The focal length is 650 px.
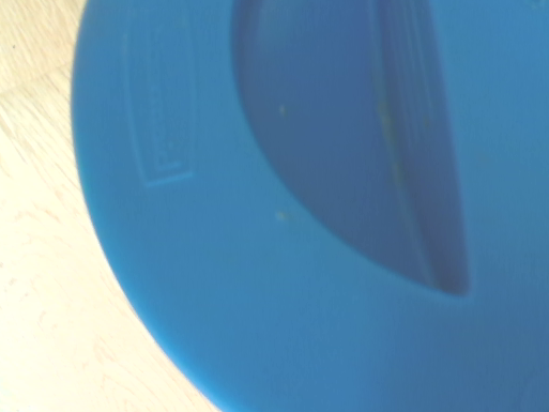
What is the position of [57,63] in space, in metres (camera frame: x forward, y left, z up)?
(0.322, 0.106, 0.069)

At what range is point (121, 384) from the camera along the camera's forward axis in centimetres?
50.1

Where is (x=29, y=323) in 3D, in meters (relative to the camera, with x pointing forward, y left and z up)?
(0.431, 0.161, -0.077)

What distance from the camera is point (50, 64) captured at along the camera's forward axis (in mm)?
321

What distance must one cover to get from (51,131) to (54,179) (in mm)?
32

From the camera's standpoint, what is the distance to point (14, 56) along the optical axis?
314 mm

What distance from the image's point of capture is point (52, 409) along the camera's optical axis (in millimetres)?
497

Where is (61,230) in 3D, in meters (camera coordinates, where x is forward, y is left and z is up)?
(0.389, 0.126, -0.015)

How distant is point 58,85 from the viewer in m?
0.329

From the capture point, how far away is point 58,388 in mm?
484

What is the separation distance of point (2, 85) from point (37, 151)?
0.041m

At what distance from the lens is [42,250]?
394 mm

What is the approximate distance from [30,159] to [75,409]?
0.783 ft

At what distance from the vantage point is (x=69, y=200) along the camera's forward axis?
0.376 metres

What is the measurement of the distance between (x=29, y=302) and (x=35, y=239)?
0.054m

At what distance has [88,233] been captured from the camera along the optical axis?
39.6 cm
